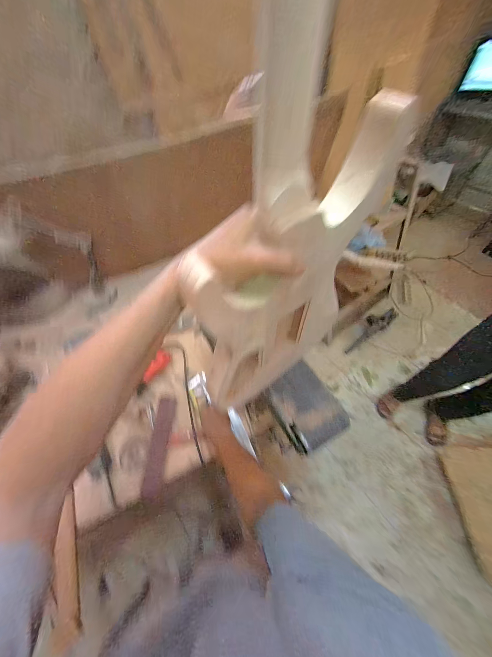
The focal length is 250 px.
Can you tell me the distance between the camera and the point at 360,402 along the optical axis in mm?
1465

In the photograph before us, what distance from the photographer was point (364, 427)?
1.403 metres

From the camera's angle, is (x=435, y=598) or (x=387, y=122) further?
(x=435, y=598)

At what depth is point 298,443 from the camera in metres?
0.485

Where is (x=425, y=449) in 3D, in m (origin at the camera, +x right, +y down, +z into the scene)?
(0.921, 0.621, 1.263)

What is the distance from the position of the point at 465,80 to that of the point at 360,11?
50.18 inches

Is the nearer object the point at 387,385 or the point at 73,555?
the point at 73,555

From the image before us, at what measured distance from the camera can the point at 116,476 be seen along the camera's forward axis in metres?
0.681

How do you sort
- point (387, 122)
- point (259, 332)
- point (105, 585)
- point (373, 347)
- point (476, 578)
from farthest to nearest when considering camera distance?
1. point (373, 347)
2. point (476, 578)
3. point (105, 585)
4. point (259, 332)
5. point (387, 122)

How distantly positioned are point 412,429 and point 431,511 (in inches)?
14.19

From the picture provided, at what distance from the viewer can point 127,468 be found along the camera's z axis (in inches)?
27.31

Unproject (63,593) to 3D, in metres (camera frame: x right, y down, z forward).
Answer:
(-0.403, 0.584, 0.543)

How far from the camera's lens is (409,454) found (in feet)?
4.252

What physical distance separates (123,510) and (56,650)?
23.2 centimetres

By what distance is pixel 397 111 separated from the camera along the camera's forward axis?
0.220 meters

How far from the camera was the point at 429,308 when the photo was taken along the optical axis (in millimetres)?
1620

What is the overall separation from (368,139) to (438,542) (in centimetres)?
153.1

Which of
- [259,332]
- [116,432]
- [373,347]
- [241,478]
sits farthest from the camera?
[373,347]

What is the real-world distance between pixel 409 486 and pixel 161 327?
4.845 feet

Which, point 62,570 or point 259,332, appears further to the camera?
point 62,570

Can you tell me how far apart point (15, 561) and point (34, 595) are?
2.8cm

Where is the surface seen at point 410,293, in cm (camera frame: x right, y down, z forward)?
(116.5, -24.8, 174.3)

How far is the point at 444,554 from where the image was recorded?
102.8 cm
